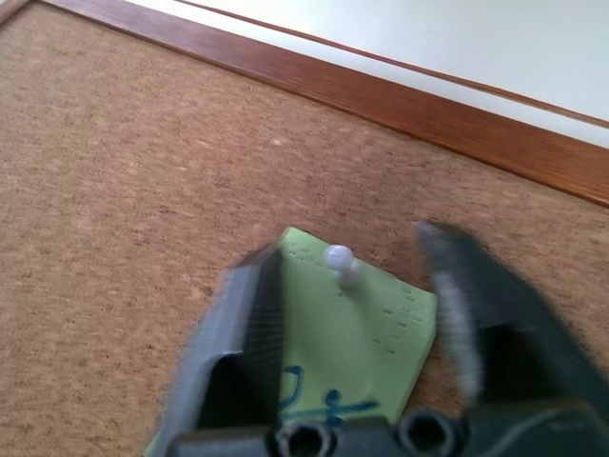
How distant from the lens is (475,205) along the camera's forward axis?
0.122m

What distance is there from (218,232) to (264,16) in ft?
0.397

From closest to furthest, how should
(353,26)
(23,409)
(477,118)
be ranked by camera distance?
(23,409), (477,118), (353,26)

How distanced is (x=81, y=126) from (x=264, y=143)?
83mm

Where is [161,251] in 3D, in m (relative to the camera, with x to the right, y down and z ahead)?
(-0.048, 0.008, 0.128)

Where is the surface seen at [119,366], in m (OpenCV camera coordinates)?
(-0.055, 0.042, 0.112)

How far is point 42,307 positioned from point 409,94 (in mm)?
150

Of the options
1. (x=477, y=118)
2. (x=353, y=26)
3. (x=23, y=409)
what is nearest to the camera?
(x=23, y=409)

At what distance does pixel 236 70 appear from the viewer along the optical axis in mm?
160

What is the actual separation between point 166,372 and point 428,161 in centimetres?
11.0

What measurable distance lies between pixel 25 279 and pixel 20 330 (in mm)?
18

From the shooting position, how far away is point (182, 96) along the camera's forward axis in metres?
0.159

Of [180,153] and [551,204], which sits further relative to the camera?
[180,153]

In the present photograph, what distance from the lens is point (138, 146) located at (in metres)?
0.150

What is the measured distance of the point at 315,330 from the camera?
107 mm

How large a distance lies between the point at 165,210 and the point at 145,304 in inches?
1.35

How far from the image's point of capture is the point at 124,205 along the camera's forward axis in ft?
0.453

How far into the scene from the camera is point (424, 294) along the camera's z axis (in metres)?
0.107

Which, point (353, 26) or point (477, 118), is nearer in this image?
point (477, 118)

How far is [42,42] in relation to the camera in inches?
7.48

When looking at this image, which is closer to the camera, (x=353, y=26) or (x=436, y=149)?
(x=436, y=149)

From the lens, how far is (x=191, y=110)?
0.509 ft

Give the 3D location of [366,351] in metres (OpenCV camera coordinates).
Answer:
(0.018, 0.034, 0.102)
